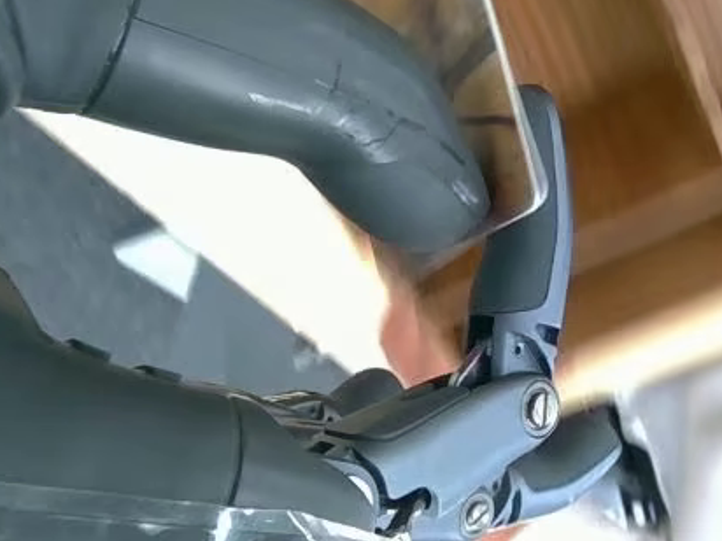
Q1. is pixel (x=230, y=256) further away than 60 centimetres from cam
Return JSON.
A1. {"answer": false}

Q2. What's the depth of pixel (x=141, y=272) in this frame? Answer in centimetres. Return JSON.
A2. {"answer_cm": 157.1}

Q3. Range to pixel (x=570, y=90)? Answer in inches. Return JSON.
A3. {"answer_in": 9.2}

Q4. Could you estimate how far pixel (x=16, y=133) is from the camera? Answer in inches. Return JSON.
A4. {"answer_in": 49.9}

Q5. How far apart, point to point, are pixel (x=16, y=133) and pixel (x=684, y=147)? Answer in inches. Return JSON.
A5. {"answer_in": 48.9}

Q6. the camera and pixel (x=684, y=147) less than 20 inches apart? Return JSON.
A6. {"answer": true}

